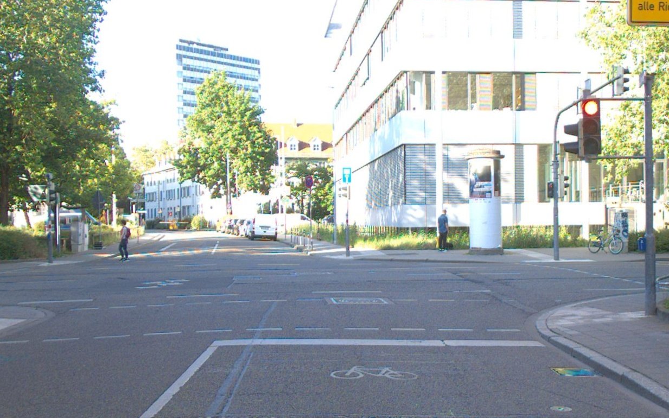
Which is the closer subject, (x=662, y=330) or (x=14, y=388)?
(x=14, y=388)

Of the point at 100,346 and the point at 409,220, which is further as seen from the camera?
the point at 409,220

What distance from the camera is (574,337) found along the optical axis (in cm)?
1133

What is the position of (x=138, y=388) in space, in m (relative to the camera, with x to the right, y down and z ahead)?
(-1.86, 1.63, 8.43)

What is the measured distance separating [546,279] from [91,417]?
15915 millimetres

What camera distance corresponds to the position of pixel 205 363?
9.64 meters

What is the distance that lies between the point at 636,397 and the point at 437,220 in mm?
39080

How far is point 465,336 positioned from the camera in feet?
38.9

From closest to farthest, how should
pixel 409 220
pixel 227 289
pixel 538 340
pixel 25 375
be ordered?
pixel 25 375, pixel 538 340, pixel 227 289, pixel 409 220

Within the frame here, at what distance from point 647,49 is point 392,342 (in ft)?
79.5

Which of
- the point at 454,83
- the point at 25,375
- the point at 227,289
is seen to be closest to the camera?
the point at 25,375

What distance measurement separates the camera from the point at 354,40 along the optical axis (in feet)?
245

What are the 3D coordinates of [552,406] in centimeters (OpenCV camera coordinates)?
(186, 162, 740)

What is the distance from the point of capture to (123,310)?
53.6 ft

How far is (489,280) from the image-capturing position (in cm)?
2114

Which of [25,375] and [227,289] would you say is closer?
[25,375]

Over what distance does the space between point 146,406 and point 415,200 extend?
1573 inches

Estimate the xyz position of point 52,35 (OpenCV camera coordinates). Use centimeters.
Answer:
(-1014, -595, 3225)

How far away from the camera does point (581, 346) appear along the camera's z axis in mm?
10603

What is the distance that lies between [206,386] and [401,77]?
1631 inches

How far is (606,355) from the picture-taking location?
32.5ft

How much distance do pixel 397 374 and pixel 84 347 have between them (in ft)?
15.6

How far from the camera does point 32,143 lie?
142 feet
